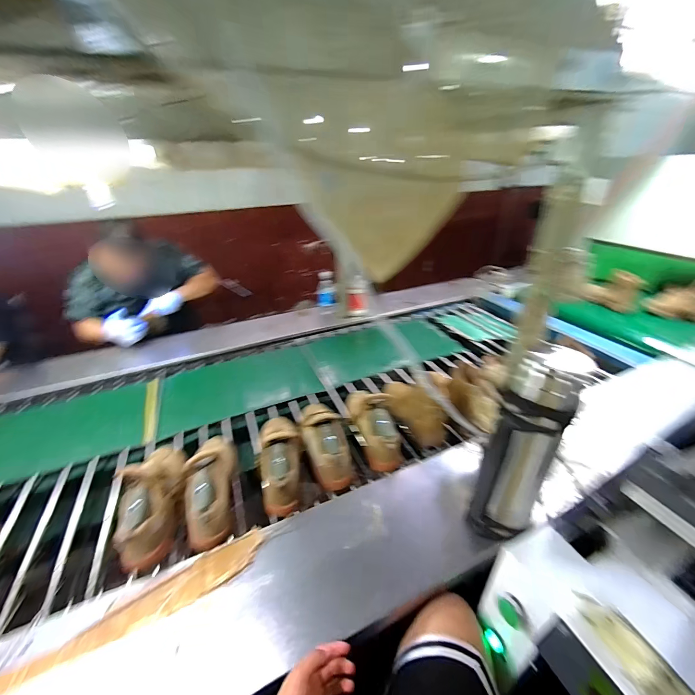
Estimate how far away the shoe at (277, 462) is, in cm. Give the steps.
Edge pixels: (280, 416), (278, 519)
True size across the view ≈ 26.9 cm
Apparent size = √((280 − 278)² + (519 − 416)²) = 103 px
Focal length ≈ 320 px
Distance = focal length × true size ÷ apparent size = 320 × 26.9 ÷ 103 = 83.6 cm
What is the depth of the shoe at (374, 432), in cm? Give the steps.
Edge pixels: (361, 390), (392, 472)
True size across the view ≈ 24.5 cm
Apparent size = √((392 − 361)² + (472 − 390)²) = 88 px
Distance = focal length × true size ÷ apparent size = 320 × 24.5 ÷ 88 = 89.1 cm
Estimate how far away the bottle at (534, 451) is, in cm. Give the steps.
Edge pixels: (563, 347), (479, 535)
True size across the view ≈ 36.6 cm
Apparent size = √((563 − 479)² + (535 − 347)²) = 206 px
Distance = focal length × true size ÷ apparent size = 320 × 36.6 ÷ 206 = 56.9 cm
